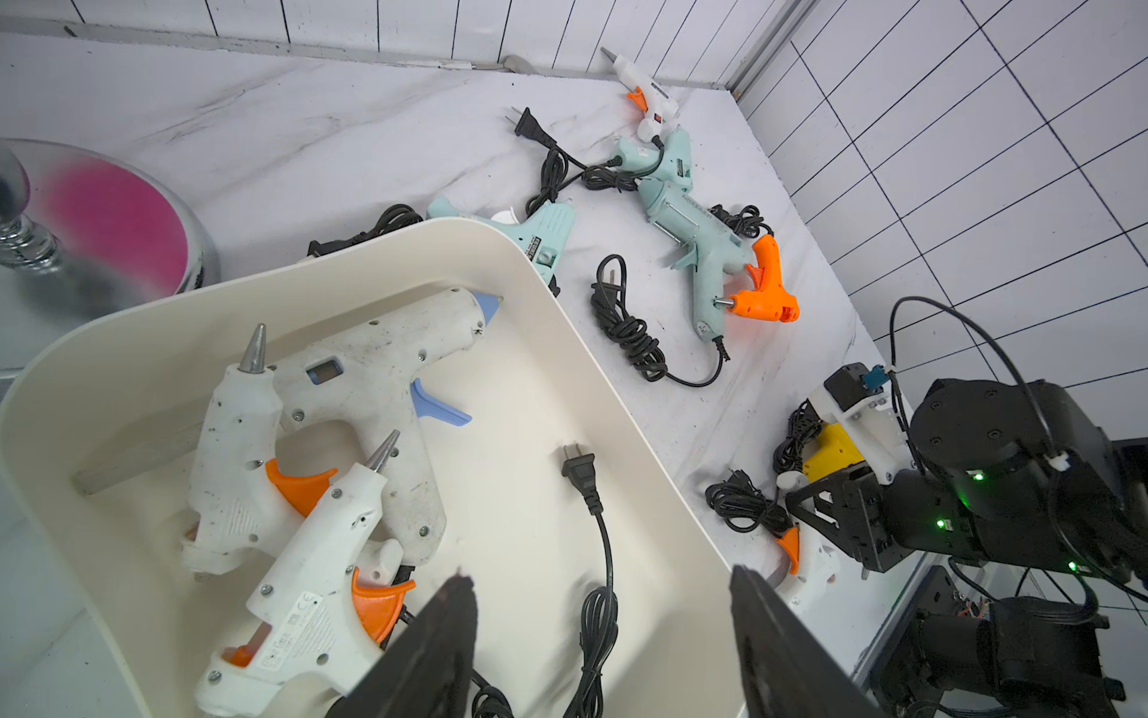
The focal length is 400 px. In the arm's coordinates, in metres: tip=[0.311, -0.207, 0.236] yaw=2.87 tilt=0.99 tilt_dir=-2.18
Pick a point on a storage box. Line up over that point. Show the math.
Storage box: pixel (510, 478)
Spot straight below the gripper: (447, 573)
Error right in the image ≈ 0.039 m
Error up in the image ≈ 0.062 m
Image right, in the arm's axes = (cos(yaw), sin(yaw)) = (cos(2.87), sin(2.87)) = (-0.963, 0.268)
Image up, in the arm's axes = (-sin(yaw), cos(yaw)) = (-0.268, -0.963)
Move = error right × image right + error up × image up = 0.039 × (-0.963, 0.268) + 0.062 × (-0.268, -0.963) = (-0.054, -0.049) m
Goal = tip + move = (0.311, -0.207) + (-0.054, -0.049) = (0.257, -0.256) m
Length of the move = √((-0.054)² + (-0.049)²) = 0.073 m
Lined up already (within 0.02 m)? 0.073 ≥ 0.02, so no
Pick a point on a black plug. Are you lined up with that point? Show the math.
Black plug: pixel (580, 469)
Spot straight below the gripper: (447, 573)
Error right in the image ≈ 0.089 m
Error up in the image ≈ 0.069 m
Image right, in the arm's axes = (cos(yaw), sin(yaw)) = (cos(2.87), sin(2.87)) = (-0.963, 0.268)
Image up, in the arm's axes = (-sin(yaw), cos(yaw)) = (-0.268, -0.963)
Move = error right × image right + error up × image up = 0.089 × (-0.963, 0.268) + 0.069 × (-0.268, -0.963) = (-0.104, -0.043) m
Goal = tip + move = (0.311, -0.207) + (-0.104, -0.043) = (0.207, -0.250) m
Length of the move = √((-0.104)² + (-0.043)²) = 0.113 m
Lined up (within 0.02 m)? 0.113 ≥ 0.02, so no
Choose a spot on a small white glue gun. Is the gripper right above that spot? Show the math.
Small white glue gun: pixel (815, 565)
Spot straight below the gripper: (447, 573)
Error right in the image ≈ 0.309 m
Error up in the image ≈ 0.004 m
Image right, in the arm's axes = (cos(yaw), sin(yaw)) = (cos(2.87), sin(2.87)) = (-0.963, 0.268)
Image up, in the arm's axes = (-sin(yaw), cos(yaw)) = (-0.268, -0.963)
Move = error right × image right + error up × image up = 0.309 × (-0.963, 0.268) + 0.004 × (-0.268, -0.963) = (-0.299, 0.079) m
Goal = tip + move = (0.311, -0.207) + (-0.299, 0.079) = (0.012, -0.128) m
Length of the move = √((-0.299)² + 0.079²) = 0.309 m
Lined up (within 0.02 m)? 0.309 ≥ 0.02, so no
